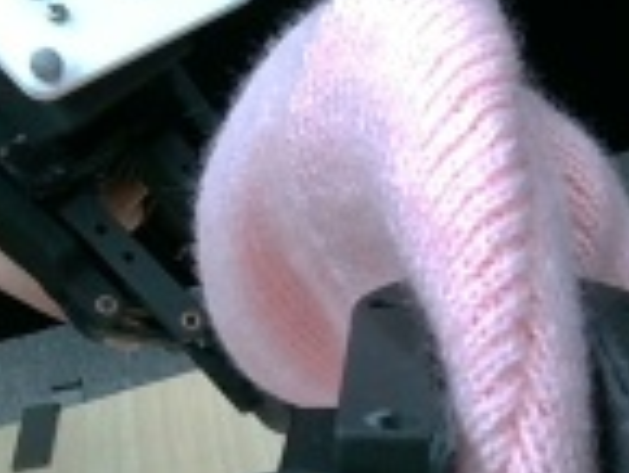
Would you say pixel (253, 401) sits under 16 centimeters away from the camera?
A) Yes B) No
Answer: B
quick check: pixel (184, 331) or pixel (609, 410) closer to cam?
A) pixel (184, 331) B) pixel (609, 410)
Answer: B
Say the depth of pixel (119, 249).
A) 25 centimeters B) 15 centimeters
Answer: A
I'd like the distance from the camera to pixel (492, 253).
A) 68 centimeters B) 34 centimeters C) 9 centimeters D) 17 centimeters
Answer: C
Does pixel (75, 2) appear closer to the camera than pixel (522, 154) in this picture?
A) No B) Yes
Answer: A
